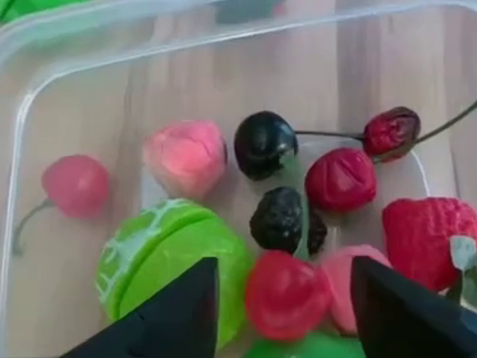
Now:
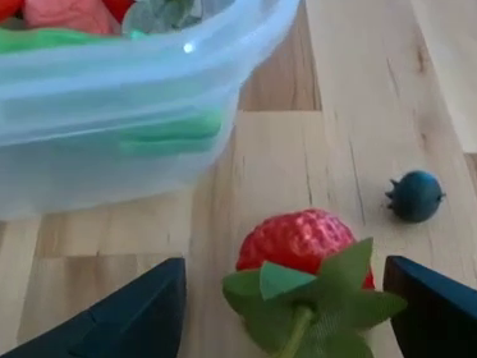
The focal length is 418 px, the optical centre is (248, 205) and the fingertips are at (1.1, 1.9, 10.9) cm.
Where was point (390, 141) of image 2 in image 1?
out of view
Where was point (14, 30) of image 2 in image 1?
[334, 336]
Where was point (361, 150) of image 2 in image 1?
out of view
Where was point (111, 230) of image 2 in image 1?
out of view
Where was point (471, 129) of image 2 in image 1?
out of view
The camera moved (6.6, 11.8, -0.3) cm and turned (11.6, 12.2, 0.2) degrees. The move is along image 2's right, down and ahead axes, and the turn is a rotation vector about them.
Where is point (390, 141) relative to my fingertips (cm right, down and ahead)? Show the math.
In image 1: out of view, so can't triangulate
Depth by eye ≈ 13.6 cm
Right of the camera = (x - centre x) · depth / focal length = (390 - 248) · 13.6 / 418 = 4.6 cm
Down from the camera = (y - centre y) · depth / focal length = (141 - 205) · 13.6 / 418 = -2.1 cm
From the fingertips = (right, down, depth) - fingertips = (4.6, -2.1, 13.6) - (1.1, 1.9, 10.9) = (3.5, -4.0, 2.7) cm
If I closed now, would that point be between the fingertips? no
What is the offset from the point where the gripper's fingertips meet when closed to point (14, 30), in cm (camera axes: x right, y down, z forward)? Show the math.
In image 1: (334, 336)
Lens distortion: small
Corrected for the turn = (334, 336) rotated by (-11.6, -12.2, -0.2) degrees = (248, 433)
Shift in y = 433 - 30 = 403 px
Pixels from centre = 433 - 205 = 228 px
Depth = (focal length · move down - pixels from centre · move ahead) / shift = (418 · 11.8 - 228 · (-0.3)) / 403 = (4932.4 - (-68.4)) / 403 = 5000.8 / 403 = 12.4 cm
Right of the camera = (x - centre x) · depth / focal length = (14 - 248) · 12.4 / 418 = -6.9 cm
Down from the camera = (y - centre y) · depth / focal length = (30 - 205) · 12.4 / 418 = -5.2 cm
From the fingertips = (right, down, depth) - fingertips = (-6.9, -5.2, 12.4) - (1.1, 1.9, 10.9) = (-8.0, -7.1, 1.5) cm
If I closed now, would that point be between the fingertips? no
